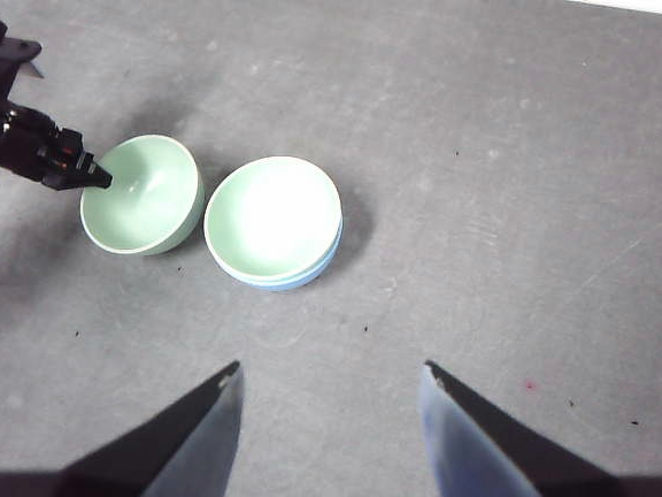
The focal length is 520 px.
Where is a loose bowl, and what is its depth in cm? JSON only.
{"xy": [143, 193], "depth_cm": 58.8}
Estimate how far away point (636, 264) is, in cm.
52.0
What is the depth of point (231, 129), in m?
0.642
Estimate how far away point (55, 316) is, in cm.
54.8
